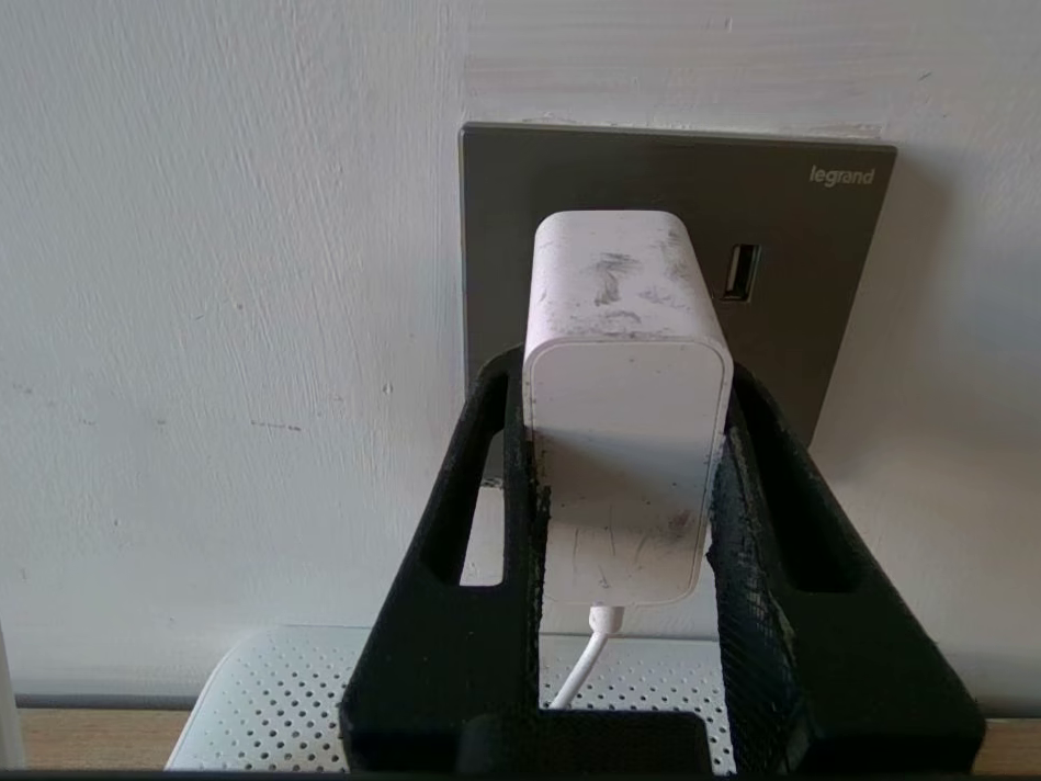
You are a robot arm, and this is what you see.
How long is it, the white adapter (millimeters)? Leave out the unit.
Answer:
71
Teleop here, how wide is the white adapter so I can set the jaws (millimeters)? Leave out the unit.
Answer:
30
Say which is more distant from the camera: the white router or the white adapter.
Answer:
white router
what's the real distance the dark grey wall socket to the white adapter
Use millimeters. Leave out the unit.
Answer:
78
